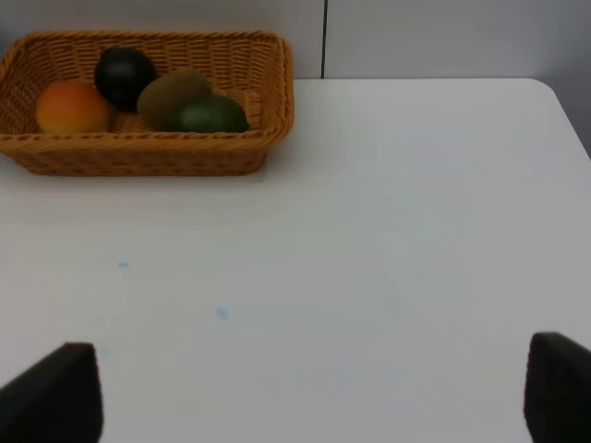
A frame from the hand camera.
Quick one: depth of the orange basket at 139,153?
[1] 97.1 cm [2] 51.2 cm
2
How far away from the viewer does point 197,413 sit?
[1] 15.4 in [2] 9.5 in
1
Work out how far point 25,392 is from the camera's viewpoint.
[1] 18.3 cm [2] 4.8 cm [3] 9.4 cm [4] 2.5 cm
3
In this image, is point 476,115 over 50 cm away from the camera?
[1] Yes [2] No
1
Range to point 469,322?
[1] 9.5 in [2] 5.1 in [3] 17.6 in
3
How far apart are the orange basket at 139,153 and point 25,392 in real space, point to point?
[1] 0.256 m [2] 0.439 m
2
